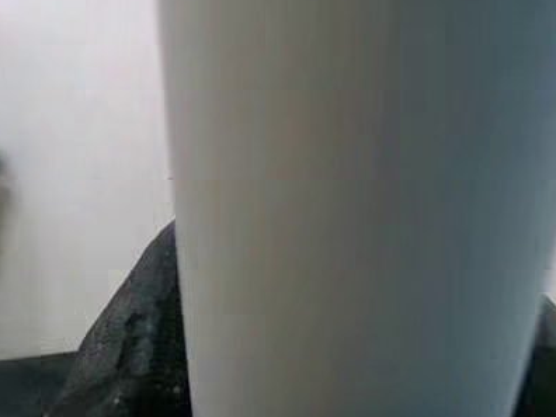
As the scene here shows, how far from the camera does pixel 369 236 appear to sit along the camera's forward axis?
0.061 metres

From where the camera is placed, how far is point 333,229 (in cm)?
6.1

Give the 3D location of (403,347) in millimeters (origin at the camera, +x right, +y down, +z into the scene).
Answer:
(14, 16, 67)

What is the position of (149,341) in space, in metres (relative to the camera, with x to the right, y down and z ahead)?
(-0.015, 0.016, 0.069)

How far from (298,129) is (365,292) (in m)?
0.020

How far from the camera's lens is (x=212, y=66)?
60 mm

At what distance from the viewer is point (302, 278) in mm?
64

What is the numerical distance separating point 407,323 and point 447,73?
0.094 ft

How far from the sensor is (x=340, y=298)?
0.065 meters

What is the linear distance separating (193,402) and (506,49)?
5.2 cm

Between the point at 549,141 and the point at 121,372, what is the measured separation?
0.054 metres

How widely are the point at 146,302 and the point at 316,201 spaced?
0.087ft

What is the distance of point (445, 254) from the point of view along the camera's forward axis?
6.3 cm

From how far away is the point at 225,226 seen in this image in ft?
0.216

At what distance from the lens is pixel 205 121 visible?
6.3 centimetres

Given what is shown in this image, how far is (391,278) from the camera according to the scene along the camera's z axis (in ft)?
0.208

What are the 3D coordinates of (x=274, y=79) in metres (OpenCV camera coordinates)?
(0.000, -0.013, 0.057)

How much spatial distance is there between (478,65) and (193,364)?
4.6 centimetres
